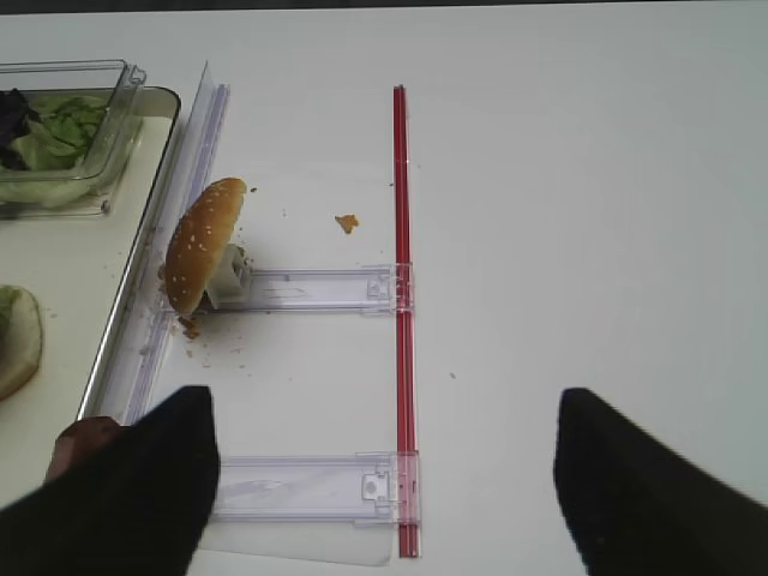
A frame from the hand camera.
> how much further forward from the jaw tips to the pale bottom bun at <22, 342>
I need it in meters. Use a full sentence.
Measured along the approach axis, the fingertips are short of the pale bottom bun at <22, 342> by 0.232 meters.
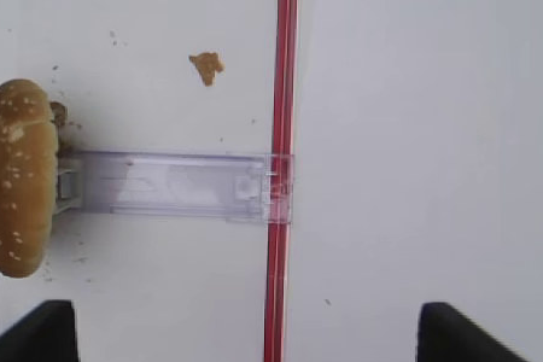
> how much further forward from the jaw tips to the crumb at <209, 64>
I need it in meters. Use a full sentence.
Measured along the approach axis, the fingertips are short of the crumb at <209, 64> by 0.217 meters.
